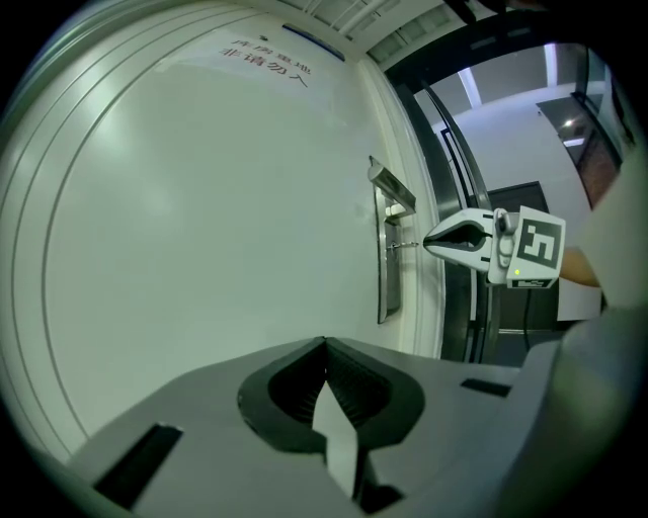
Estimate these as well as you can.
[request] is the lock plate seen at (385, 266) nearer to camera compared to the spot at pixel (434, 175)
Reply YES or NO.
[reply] YES
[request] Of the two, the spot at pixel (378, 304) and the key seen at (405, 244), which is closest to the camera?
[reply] the spot at pixel (378, 304)
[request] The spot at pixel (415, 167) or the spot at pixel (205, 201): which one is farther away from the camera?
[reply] the spot at pixel (415, 167)
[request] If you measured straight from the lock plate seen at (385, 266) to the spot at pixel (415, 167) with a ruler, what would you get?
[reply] 312 mm
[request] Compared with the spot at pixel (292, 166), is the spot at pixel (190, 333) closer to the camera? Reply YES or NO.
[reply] YES
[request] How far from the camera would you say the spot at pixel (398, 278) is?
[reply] 280 mm
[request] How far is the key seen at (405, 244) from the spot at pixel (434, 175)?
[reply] 495 mm
